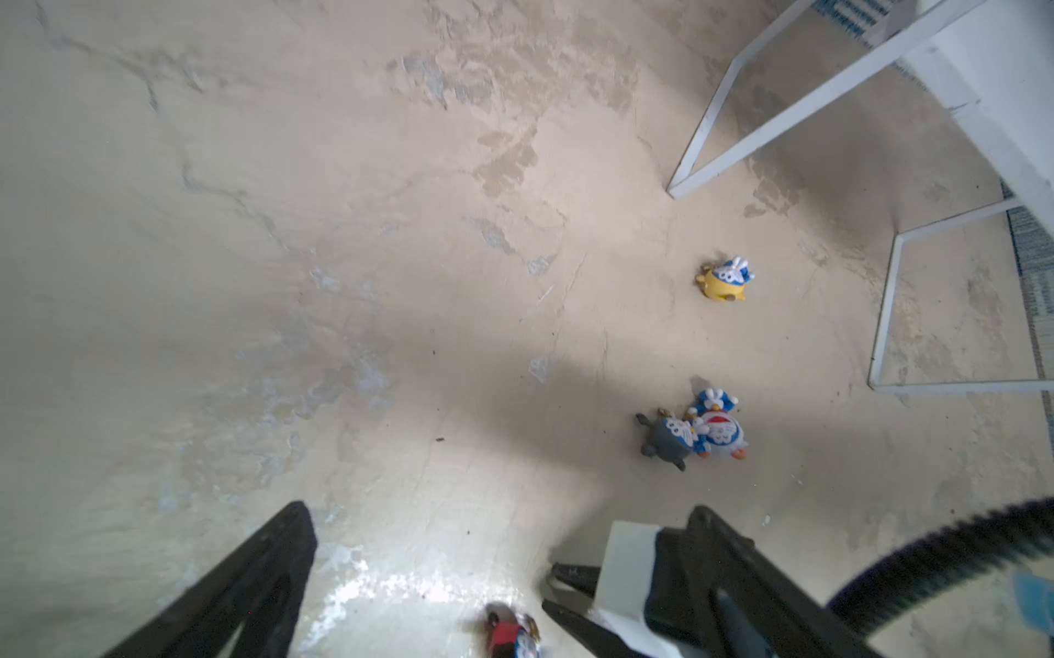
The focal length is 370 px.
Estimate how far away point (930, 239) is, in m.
0.471
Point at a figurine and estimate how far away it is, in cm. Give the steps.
Pixel: (722, 282)
Endpoints: (702, 291), (753, 273)
Span in pixels = sqrt((753 - 702)^2 + (291 - 273)^2) = 54 px
Physical span ≈ 4.8 cm
Distance from the camera = focal length * physical span / span in pixels = 370 * 4.8 / 54 = 32.9 cm
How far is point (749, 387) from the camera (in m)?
0.319
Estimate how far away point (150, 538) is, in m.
0.174
